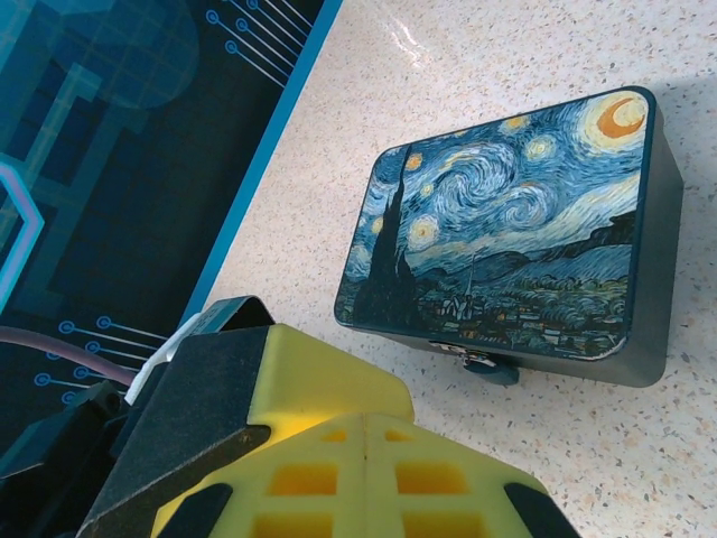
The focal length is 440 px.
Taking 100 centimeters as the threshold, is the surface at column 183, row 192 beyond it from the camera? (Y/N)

N

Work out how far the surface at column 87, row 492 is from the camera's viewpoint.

10.6 centimeters

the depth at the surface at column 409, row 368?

32.5 centimeters

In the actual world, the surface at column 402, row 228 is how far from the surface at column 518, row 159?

7.8 centimeters

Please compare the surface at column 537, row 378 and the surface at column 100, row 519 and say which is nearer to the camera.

the surface at column 100, row 519

